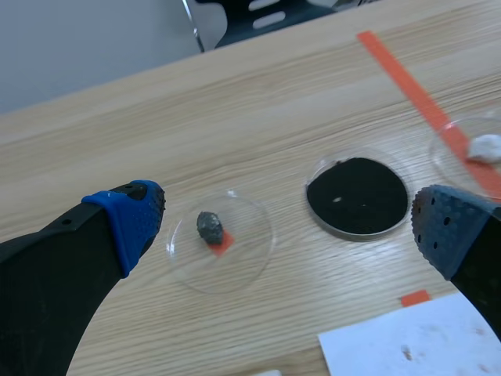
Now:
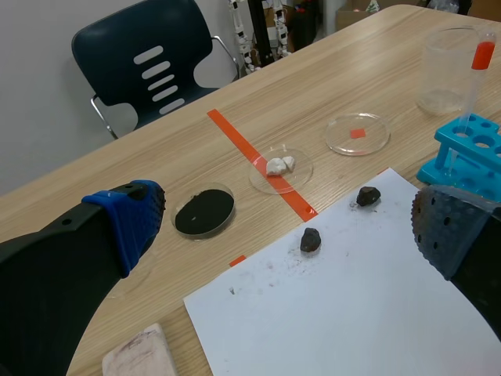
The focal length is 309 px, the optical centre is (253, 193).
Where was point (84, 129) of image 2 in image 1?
[164, 29]
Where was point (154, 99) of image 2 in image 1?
[251, 6]
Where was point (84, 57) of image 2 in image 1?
out of view
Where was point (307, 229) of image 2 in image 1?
out of view
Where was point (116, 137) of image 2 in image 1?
[203, 47]
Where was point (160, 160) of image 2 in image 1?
[284, 92]
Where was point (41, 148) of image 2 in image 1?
[115, 41]
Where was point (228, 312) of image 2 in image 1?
out of view
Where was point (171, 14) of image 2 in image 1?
out of view
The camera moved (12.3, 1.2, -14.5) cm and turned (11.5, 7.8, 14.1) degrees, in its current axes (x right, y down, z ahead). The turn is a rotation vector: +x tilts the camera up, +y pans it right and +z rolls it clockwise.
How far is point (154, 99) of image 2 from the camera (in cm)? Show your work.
Same point in image 1: (251, 6)
Lens distortion: small
With the camera's turn undone = (251, 6) rotated by (-11.5, -7.8, -14.1) degrees = (176, 90)
Disparity in x = 176 − 154 = 22 px
Pixels from centre = 176 − 253 = -77 px
Depth = (focal length × move right − pixels from centre × move ahead) / disparity = (309 × 12.3 − (-77) × (-14.5)) / 22 = (3800.7 − 1116.5) / 22 = 2684.2 / 22 = 122.0 cm
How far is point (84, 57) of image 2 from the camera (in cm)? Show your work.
Same point in image 1: out of view, so can't triangulate
Depth by eye ≈ 97.3 cm
